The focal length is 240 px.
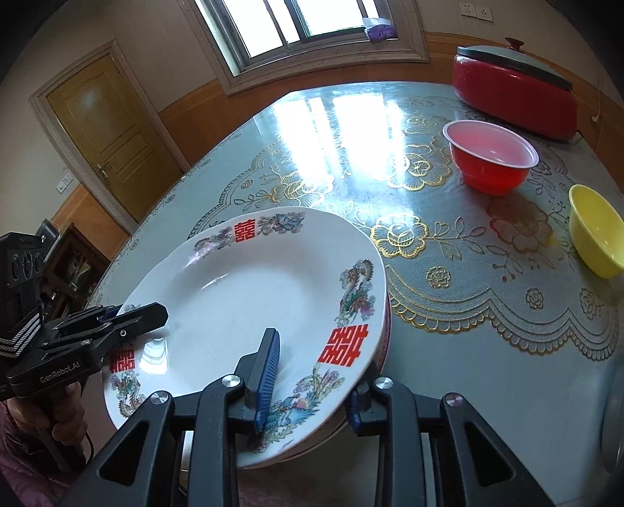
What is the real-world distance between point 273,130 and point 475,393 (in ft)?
1.849

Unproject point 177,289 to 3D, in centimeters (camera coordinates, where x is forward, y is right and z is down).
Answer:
(18.5, -11.2, 1.5)

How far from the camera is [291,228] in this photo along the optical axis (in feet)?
0.568

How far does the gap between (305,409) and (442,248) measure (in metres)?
0.176

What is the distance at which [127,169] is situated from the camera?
1745 mm

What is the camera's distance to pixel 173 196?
0.436 m

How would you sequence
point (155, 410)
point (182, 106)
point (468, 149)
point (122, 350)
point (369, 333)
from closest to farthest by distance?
point (155, 410)
point (369, 333)
point (122, 350)
point (468, 149)
point (182, 106)

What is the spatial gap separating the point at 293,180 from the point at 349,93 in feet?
1.503

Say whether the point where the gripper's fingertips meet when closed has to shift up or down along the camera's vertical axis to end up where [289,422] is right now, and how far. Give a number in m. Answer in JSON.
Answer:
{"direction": "down", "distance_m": 0.018}

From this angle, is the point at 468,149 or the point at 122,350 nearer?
the point at 122,350

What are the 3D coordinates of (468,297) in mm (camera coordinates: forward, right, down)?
(155, 126, 20)

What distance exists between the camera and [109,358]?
0.137 meters

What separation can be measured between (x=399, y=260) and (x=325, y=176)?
16.2cm

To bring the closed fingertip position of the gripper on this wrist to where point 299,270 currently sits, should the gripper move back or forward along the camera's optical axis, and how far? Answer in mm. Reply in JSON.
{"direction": "forward", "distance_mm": 32}

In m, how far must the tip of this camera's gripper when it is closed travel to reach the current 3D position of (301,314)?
0.019

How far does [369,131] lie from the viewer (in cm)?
34.6

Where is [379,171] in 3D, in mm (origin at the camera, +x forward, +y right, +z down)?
(272, 91, -125)

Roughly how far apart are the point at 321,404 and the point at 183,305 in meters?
0.153

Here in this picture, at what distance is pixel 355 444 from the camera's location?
124mm

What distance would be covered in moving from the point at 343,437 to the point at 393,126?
1.426 ft

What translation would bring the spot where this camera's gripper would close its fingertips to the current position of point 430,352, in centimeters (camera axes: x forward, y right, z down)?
(1.5, 8.5, 2.0)

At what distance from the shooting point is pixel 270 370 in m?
0.093

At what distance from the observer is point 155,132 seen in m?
1.880

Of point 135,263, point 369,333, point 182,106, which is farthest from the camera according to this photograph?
point 182,106

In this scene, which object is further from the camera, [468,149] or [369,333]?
[468,149]

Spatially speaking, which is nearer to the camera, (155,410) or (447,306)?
(155,410)

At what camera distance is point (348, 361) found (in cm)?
8.9
